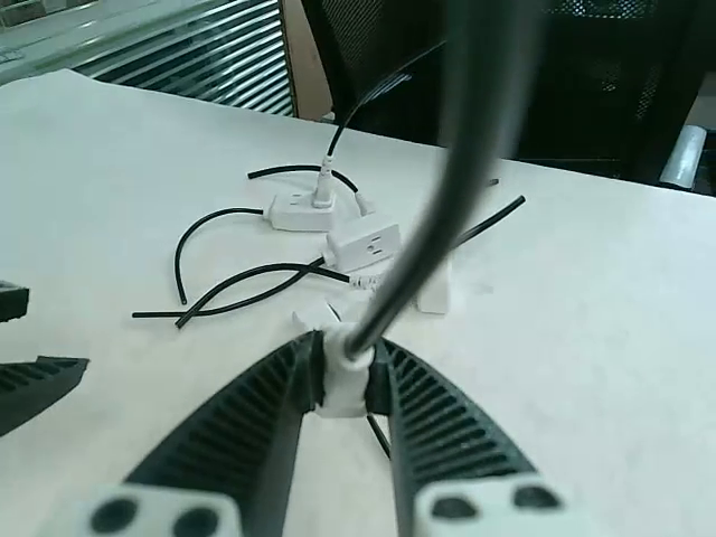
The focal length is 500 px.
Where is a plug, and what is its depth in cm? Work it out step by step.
Pixel: (364, 241)
Endpoints: (323, 255), (398, 230)
Span in the image = √((398 - 323)² + (255 - 230)²) = 79 px
True span ≈ 5.4 cm
Depth = focal length · true span / span in the image = 500 · 5.4 / 79 = 34.2 cm
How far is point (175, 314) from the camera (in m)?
0.315
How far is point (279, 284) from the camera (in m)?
0.340
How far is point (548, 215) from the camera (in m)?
0.397
